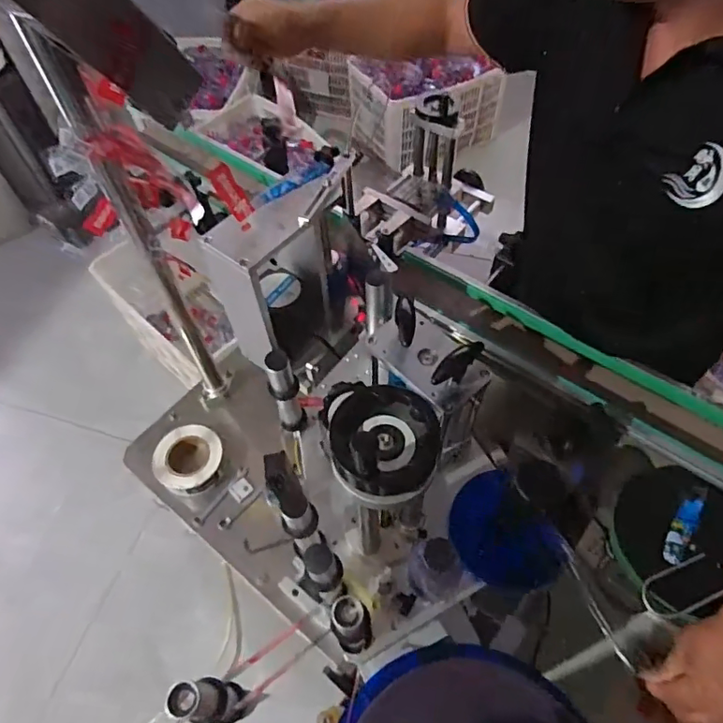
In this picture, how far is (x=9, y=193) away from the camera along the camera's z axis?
6.824 ft

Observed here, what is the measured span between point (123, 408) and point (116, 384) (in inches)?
3.58

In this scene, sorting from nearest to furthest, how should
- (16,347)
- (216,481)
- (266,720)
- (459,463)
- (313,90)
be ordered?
(459,463) → (216,481) → (266,720) → (16,347) → (313,90)

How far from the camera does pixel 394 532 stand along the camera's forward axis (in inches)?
24.91

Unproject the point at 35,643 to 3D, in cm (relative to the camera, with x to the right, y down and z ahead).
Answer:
(-90.1, 78.0, 146.2)

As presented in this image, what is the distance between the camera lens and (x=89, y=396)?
1.854m

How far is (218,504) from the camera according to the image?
0.979m

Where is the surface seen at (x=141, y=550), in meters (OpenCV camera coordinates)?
(-0.603, 0.518, 1.453)

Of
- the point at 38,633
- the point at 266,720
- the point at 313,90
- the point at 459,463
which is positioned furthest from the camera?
the point at 313,90

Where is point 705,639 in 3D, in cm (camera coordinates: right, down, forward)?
(32.2, 26.0, 49.5)

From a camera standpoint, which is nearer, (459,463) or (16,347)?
(459,463)

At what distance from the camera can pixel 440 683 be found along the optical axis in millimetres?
546

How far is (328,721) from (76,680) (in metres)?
1.084

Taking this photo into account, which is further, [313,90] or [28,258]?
[313,90]

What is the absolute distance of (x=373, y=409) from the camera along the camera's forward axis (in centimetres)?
47.3

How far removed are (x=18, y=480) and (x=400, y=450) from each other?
1617 millimetres

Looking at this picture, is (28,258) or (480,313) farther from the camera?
(28,258)

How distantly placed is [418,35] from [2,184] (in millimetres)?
1977

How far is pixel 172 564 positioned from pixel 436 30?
4.384ft

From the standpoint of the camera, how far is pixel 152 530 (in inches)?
57.97

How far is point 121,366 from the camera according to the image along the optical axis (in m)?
1.907

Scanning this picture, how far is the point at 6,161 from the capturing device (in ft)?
6.601

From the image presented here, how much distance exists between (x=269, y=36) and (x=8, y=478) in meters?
1.562
